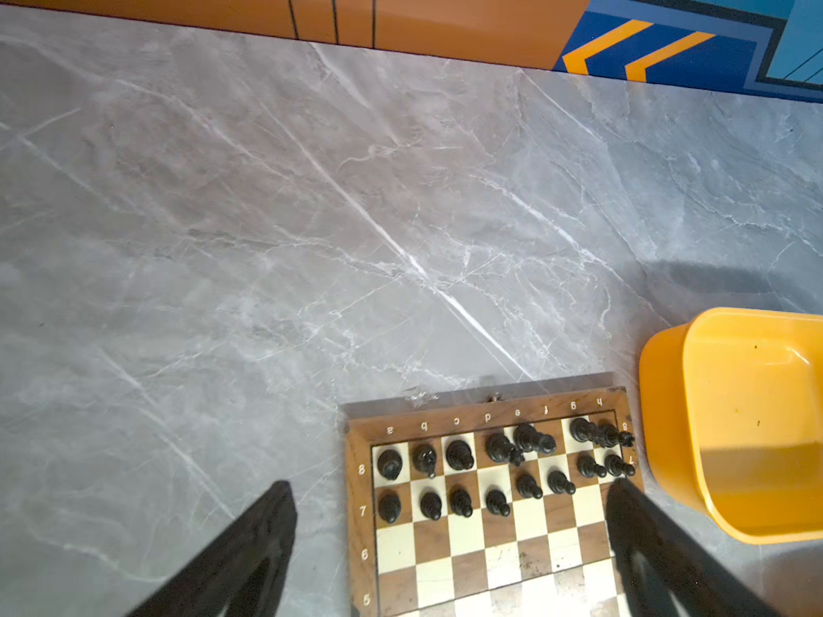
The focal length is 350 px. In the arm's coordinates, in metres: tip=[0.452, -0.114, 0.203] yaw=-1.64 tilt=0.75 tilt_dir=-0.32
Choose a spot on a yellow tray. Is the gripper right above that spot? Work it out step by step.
Yellow tray: pixel (782, 442)
Spot straight below the gripper: (396, 438)
Gap right in the image ≈ 0.387 m
Gap up in the image ≈ -0.016 m
Image right, in the arm's axes = (cos(yaw), sin(yaw)) = (cos(-1.64), sin(-1.64)) = (-0.069, -0.998)
Image up, in the arm's axes = (-sin(yaw), cos(yaw)) = (0.998, -0.069)
Move = gap right × image right + gap up × image up = 0.387 × (-0.069, -0.998) + (-0.016) × (0.998, -0.069) = (-0.043, -0.385) m
New position = tip + move = (0.452, -0.114) + (-0.043, -0.385) = (0.409, -0.499) m
Length of the move = √((-0.043)² + (-0.385)²) = 0.387 m
Lined up (within 0.02 m)? 0.387 ≥ 0.02, so no
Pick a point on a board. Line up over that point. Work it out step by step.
Board: pixel (529, 562)
Spot straight below the gripper: (396, 438)
Gap right in the image ≈ 0.101 m
Gap up in the image ≈ -0.085 m
Image right, in the arm's axes = (cos(yaw), sin(yaw)) = (cos(-1.64), sin(-1.64)) = (-0.069, -0.998)
Image up, in the arm's axes = (-sin(yaw), cos(yaw)) = (0.998, -0.069)
Move = gap right × image right + gap up × image up = 0.101 × (-0.069, -0.998) + (-0.085) × (0.998, -0.069) = (-0.092, -0.095) m
New position = tip + move = (0.452, -0.114) + (-0.092, -0.095) = (0.360, -0.209) m
Length of the move = √((-0.092)² + (-0.095)²) = 0.132 m
Already lined up (within 0.02 m)? 0.132 ≥ 0.02, so no
